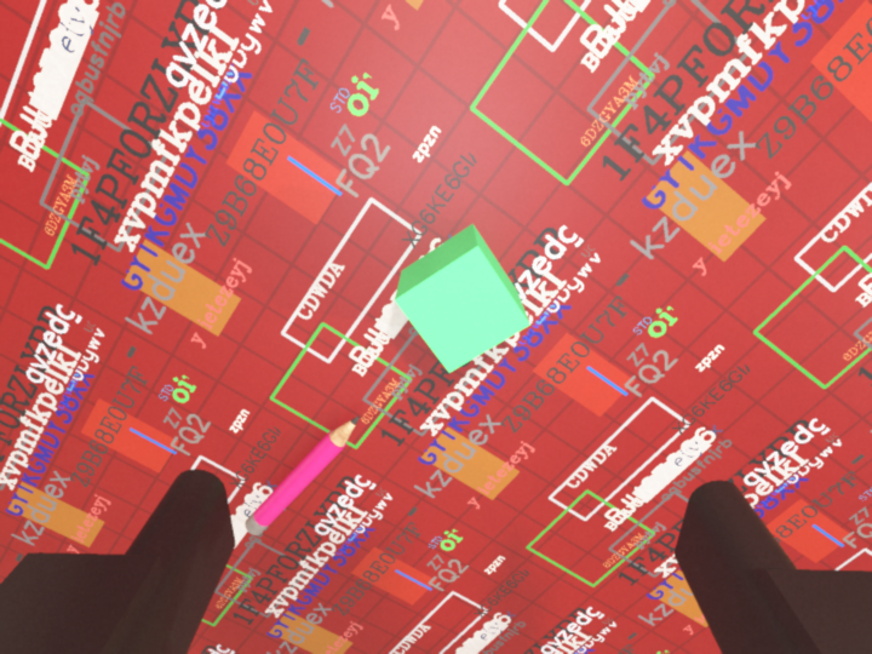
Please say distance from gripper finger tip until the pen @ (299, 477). about 17.5 centimetres
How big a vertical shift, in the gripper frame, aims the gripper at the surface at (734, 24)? 9.9 centimetres up
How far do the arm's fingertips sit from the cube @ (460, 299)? about 10.2 centimetres
